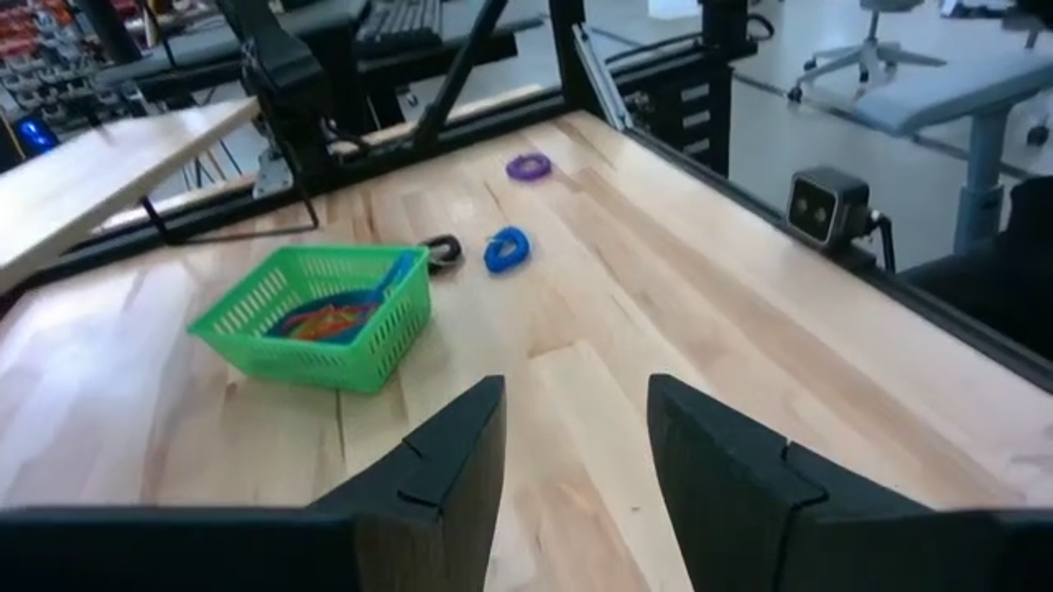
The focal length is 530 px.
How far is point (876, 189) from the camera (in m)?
1.902
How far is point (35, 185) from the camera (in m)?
0.429
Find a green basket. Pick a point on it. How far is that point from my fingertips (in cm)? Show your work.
Where the fingertips would meet: at (580, 394), depth ≈ 11.0 cm
Green basket: at (313, 272), depth ≈ 45.2 cm
Ahead = object depth - fingertip depth = 45.2 - 11.0 = 34.2 cm
Right of the fingertips ≈ -19.5 cm
Down from the fingertips ≈ -4.4 cm
Total distance = √(ahead² + right² + down²) = √(34.2² + (-19.5)² + (-4.4)²) = 39.6 cm
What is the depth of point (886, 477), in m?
0.253
